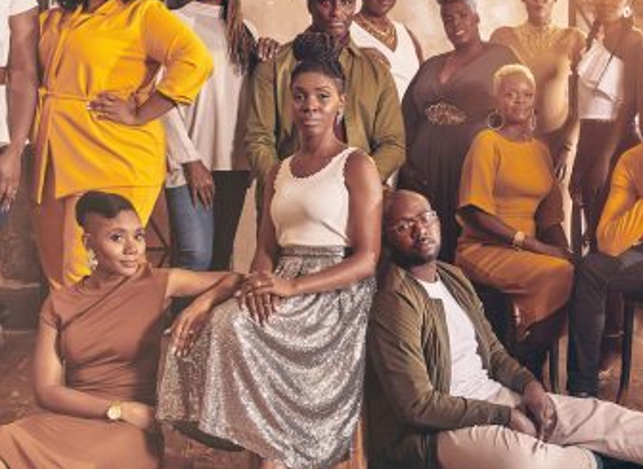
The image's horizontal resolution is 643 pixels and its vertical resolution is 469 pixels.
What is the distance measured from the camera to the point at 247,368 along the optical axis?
3.13 metres

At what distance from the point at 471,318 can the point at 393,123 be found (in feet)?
3.06

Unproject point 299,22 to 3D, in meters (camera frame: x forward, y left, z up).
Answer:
(6.59, 0.13, 1.23)

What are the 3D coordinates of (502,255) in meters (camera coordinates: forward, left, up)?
(3.96, -0.63, -0.07)

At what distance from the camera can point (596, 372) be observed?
150 inches

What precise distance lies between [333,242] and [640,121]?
2.03 m

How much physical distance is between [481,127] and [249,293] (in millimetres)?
1586

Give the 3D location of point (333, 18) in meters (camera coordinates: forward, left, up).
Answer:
(4.03, -0.04, 0.77)

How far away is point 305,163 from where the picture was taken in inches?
131

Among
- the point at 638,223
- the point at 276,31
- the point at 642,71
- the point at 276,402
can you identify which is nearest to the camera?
the point at 276,402

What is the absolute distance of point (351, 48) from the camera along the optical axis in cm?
409

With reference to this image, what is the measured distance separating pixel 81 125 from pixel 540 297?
1653 millimetres

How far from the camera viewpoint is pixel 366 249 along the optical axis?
3234 millimetres

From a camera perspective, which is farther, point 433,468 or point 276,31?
point 276,31

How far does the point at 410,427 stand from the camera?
3252mm

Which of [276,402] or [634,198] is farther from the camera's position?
[634,198]

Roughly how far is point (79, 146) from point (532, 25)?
2041mm

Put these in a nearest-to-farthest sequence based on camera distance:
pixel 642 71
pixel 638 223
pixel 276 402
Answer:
pixel 276 402 → pixel 638 223 → pixel 642 71

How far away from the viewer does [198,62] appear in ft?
12.5

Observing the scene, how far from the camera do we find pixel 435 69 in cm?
453

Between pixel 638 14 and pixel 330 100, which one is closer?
pixel 330 100

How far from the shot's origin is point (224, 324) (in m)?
3.12

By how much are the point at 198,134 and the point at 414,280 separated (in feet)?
5.05
